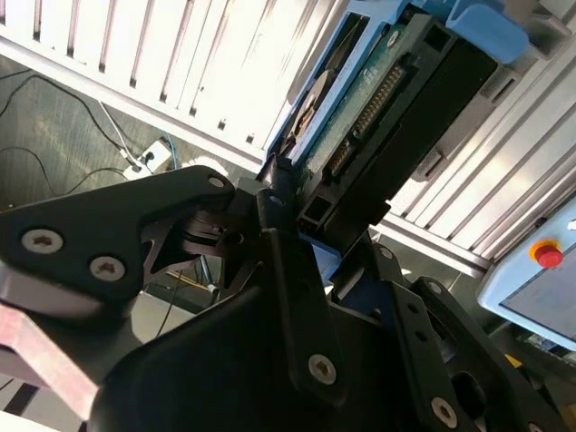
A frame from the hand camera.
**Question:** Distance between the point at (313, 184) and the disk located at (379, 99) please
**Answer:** 3.4 cm

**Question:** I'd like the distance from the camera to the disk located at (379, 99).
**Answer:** 10.4 cm

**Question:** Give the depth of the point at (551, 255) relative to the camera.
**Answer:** 45.9 cm

